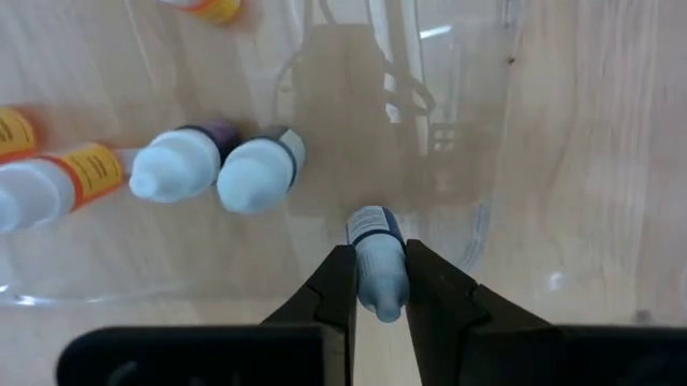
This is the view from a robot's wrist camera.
Which direction, right or left, gets the white cap seen at column 175, row 171 over to the bottle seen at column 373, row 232?
[A] left [B] right
B

To get to the orange label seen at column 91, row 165, does the bottle need to travel up or down in the frame?
[A] up [B] down
A

If the orange label were picked up and set down at the bottle, which way would it have moved across the image: left or right?
[A] right [B] left
A

Would you say the white cap seen at column 175, row 171 is wider than 1 cm?
[A] Yes [B] No
A

To get to the bottle, does the white cap seen at column 175, row 171 need to travel up or down in the frame?
[A] down [B] up
A

